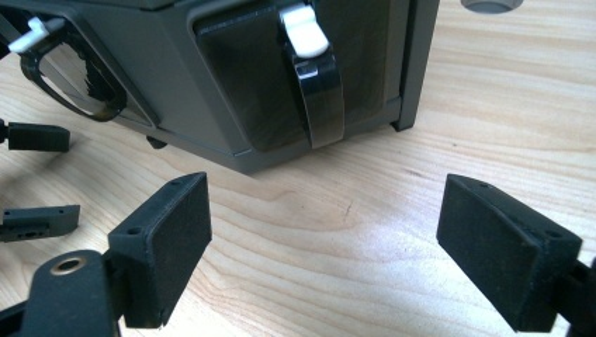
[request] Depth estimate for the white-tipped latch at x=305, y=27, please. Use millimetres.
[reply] The distance between the lens and the white-tipped latch at x=305, y=27 is 118 millimetres.
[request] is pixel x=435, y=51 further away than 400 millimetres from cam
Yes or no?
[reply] No
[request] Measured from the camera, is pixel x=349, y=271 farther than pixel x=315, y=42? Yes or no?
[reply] Yes
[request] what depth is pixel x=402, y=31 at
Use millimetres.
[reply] Measured from the camera, pixel x=402, y=31 is 153 millimetres away.
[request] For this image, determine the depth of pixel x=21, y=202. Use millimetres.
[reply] Measured from the camera, pixel x=21, y=202 is 253 millimetres away.
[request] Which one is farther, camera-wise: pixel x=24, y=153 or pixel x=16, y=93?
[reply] Of pixel x=24, y=153 and pixel x=16, y=93, the one sitting further away is pixel x=16, y=93.
